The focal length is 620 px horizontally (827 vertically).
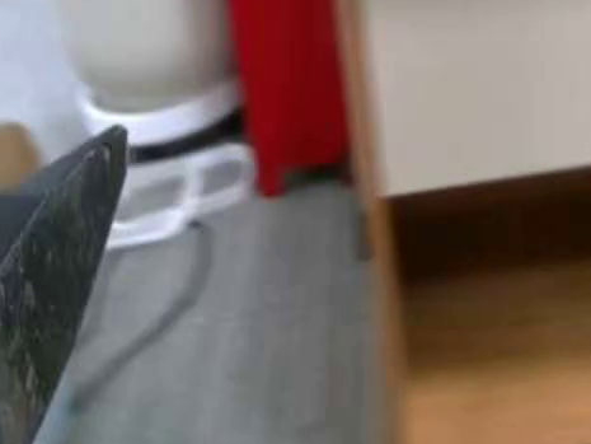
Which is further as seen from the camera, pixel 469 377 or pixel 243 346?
pixel 243 346

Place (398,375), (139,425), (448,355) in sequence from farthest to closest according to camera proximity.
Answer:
(139,425) → (448,355) → (398,375)

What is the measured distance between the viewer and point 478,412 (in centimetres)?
57.3

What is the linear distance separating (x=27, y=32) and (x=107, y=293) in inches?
51.25

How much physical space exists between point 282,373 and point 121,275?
1.063 feet

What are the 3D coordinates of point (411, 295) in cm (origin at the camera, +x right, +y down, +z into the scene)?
(12.9, 6.0, 69.3)

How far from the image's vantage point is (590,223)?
2.343ft

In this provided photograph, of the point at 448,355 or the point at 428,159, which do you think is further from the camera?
the point at 448,355

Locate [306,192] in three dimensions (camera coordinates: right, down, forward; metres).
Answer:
(0.020, -0.037, 1.007)

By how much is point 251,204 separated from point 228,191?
5.1cm

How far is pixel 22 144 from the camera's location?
844 millimetres

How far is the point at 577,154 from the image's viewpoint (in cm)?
41.5

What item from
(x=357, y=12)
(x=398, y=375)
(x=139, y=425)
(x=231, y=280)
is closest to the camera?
(x=357, y=12)

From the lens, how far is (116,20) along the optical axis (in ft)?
3.304

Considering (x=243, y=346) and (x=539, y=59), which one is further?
(x=243, y=346)

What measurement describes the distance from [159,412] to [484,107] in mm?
502

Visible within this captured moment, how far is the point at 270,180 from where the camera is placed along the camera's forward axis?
102.0cm

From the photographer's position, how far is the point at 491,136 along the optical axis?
416 mm

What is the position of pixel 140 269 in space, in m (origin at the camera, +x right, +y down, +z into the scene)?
(-0.232, 0.051, 0.956)

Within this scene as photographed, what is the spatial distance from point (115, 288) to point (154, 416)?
9.09 inches

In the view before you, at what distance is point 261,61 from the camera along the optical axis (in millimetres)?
933

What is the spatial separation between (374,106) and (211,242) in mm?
585

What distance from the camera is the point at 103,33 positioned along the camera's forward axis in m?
1.024
